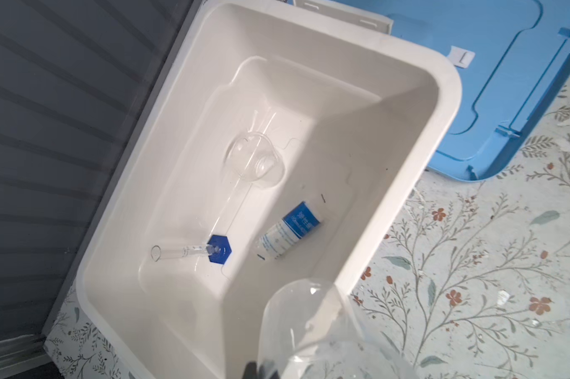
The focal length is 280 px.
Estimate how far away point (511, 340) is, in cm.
29.4
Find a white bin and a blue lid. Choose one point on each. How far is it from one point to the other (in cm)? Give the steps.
White bin: pixel (349, 96), depth: about 27.5 cm
Blue lid: pixel (525, 15), depth: about 30.9 cm
Difference in the image plane: about 22.6 cm
Depth difference = 30.9 - 27.5 = 3.4 cm
Straight-line distance = sqrt(difference in the image plane^2 + depth difference^2) = sqrt(22.6^2 + 3.4^2) = 22.9 cm
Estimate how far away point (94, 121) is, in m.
0.483
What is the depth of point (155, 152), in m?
0.292
